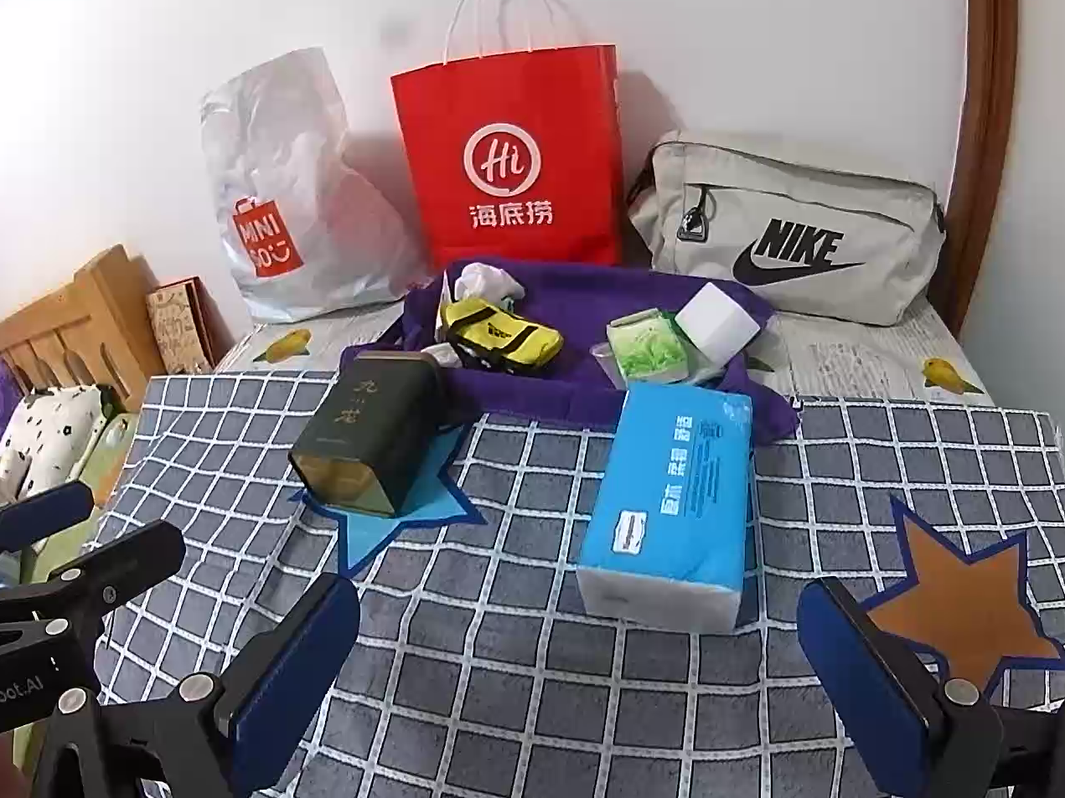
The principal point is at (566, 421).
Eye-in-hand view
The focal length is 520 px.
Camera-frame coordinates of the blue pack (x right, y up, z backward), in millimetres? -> (44, -61, -261)
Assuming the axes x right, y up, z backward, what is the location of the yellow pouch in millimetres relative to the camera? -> (-77, 80, -445)
